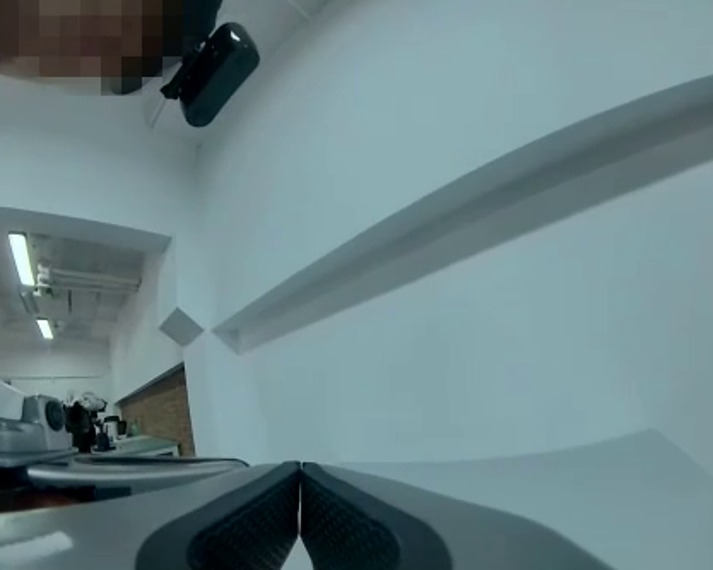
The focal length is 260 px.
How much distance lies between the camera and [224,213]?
4.461 feet

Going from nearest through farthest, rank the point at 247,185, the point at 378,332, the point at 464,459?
the point at 464,459, the point at 378,332, the point at 247,185

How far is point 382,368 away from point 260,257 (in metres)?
0.691

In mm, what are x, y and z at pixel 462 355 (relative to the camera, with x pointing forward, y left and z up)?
(724, -314, -194)

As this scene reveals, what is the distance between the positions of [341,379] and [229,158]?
1.460m

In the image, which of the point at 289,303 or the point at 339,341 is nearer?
the point at 339,341

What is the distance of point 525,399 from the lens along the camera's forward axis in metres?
0.604

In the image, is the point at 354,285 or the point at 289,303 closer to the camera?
the point at 354,285

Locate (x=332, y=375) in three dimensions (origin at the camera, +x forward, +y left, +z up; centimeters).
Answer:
(95.9, 8.8, -35.2)

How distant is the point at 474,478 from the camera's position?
20.48 inches

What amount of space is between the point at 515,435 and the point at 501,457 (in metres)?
0.074

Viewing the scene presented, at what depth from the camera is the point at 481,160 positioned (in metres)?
0.634

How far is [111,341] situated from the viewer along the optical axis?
13.050 ft

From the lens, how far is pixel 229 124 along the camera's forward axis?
1566 millimetres

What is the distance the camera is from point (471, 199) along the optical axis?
766 mm

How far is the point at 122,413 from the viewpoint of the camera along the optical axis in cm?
356.8

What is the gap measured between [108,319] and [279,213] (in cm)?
522.5

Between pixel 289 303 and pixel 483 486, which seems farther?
pixel 289 303

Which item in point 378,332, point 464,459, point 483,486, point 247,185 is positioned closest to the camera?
point 483,486

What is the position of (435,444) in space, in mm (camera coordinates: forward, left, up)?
(699, -261, -477)

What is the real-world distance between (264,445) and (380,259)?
3.553 feet

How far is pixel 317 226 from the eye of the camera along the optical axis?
919mm

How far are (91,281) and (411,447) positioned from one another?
3765 millimetres
